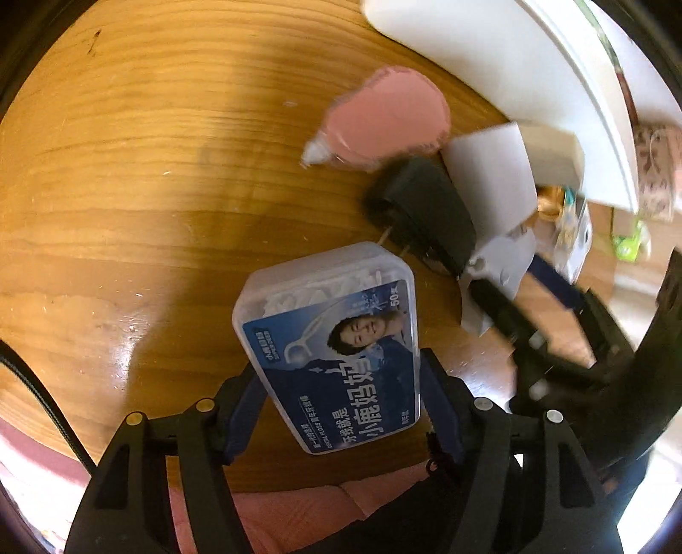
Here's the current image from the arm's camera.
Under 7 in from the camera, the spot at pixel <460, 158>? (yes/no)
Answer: Yes
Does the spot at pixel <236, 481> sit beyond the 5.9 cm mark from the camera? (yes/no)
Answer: Yes
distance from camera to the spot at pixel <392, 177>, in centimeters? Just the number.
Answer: 10.5
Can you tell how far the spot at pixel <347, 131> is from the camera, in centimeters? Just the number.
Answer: 9.6
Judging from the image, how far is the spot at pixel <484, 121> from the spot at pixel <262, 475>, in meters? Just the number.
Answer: 0.300
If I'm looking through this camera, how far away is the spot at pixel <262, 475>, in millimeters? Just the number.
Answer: 149
